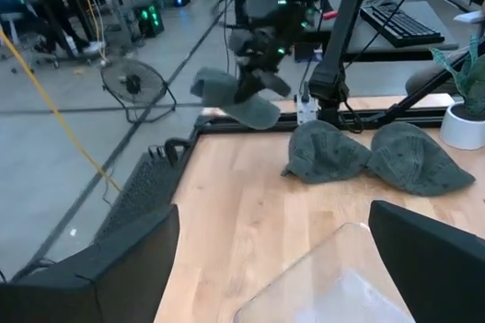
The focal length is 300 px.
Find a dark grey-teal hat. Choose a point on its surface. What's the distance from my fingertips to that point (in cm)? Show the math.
Where the fingertips would meet: pixel (271, 212), depth: about 11.0 cm
Dark grey-teal hat: pixel (409, 161), depth: about 61.2 cm
Ahead = object depth - fingertip depth = 61.2 - 11.0 = 50.2 cm
Right of the fingertips: about 33.3 cm
Down from the fingertips: about -1.7 cm
Distance = sqrt(ahead^2 + right^2 + down^2) = sqrt(50.2^2 + 33.3^2 + (-1.7)^2) = 60.3 cm
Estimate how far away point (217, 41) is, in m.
4.562
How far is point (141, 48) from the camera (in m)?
4.759
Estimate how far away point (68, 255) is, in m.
1.690
